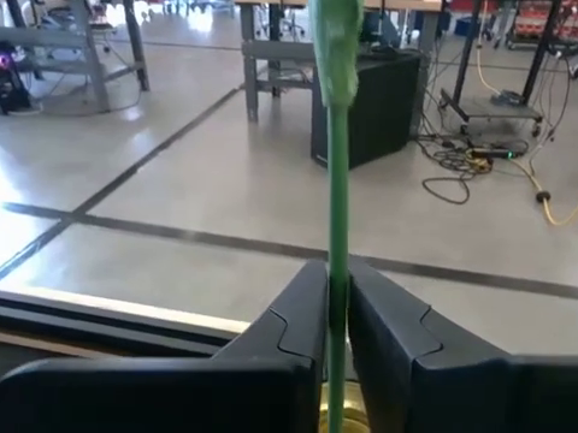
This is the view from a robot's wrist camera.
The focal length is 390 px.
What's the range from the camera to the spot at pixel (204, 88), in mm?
3375 mm
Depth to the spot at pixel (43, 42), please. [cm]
276.6 cm
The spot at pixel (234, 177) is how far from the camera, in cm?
213.8 cm
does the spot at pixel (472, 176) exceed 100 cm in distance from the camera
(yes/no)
Yes
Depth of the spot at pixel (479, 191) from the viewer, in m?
1.989 m
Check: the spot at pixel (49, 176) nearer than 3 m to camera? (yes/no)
Yes
